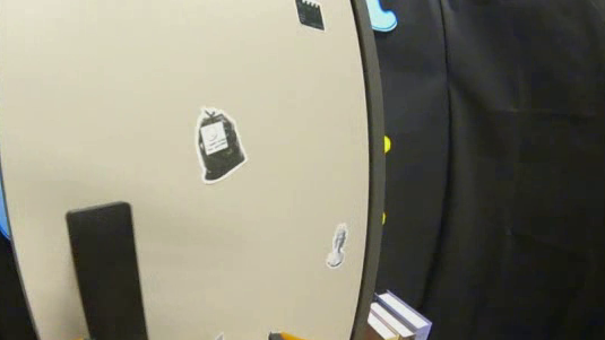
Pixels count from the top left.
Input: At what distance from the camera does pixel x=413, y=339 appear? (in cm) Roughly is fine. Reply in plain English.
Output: Pixel x=413, y=339 lies at roughly 51 centimeters from the camera.
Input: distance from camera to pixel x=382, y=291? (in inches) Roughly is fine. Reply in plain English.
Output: Measured from the camera, pixel x=382, y=291 is 38 inches away.
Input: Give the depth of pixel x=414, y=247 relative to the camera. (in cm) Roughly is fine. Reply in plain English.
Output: Along the camera's viewing axis, pixel x=414, y=247 is 97 centimeters out.
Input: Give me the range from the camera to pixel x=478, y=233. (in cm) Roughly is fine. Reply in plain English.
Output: Pixel x=478, y=233 is at a depth of 90 centimeters.
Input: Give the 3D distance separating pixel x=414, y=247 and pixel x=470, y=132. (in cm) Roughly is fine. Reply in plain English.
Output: A straight line from pixel x=414, y=247 to pixel x=470, y=132 would be 38 centimeters long.
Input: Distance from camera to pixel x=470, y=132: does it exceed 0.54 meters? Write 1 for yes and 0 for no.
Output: 1
